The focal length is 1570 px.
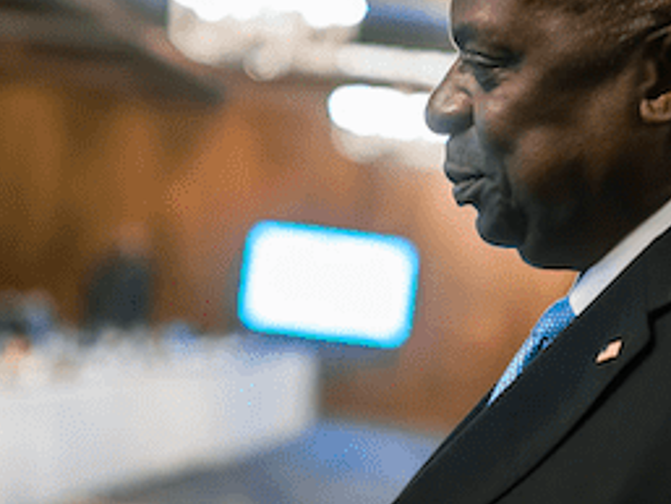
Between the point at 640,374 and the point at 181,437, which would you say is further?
the point at 181,437

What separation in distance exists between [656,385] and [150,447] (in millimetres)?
9587

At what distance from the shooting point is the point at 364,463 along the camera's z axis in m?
13.3

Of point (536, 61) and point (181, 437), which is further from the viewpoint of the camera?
point (181, 437)

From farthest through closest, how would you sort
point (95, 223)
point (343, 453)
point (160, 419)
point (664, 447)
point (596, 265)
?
point (95, 223) > point (343, 453) > point (160, 419) > point (596, 265) > point (664, 447)

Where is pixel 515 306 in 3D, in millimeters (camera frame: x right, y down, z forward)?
(2018, 634, 18171)

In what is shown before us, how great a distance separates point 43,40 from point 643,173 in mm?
16480

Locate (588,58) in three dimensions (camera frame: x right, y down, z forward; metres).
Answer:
(0.17, -0.13, 1.09)

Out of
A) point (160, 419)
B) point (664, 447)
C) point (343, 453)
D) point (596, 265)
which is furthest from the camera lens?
point (343, 453)

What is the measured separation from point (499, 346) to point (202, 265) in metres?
3.53

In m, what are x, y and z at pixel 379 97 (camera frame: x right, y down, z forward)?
(0.38, -1.37, 14.40)

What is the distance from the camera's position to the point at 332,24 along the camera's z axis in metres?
10.2

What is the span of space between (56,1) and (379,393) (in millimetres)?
7171

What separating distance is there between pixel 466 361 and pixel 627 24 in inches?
680

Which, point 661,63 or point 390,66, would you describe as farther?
point 390,66

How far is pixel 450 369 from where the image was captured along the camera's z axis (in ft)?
59.8

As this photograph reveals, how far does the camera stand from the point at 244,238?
1816 cm

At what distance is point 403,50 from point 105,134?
452 centimetres

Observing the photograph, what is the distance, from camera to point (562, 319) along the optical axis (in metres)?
1.22

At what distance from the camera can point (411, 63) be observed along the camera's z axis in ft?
50.4

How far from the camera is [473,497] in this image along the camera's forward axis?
1075mm

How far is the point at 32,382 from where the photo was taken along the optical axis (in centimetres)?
838

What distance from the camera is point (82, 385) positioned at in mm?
9015
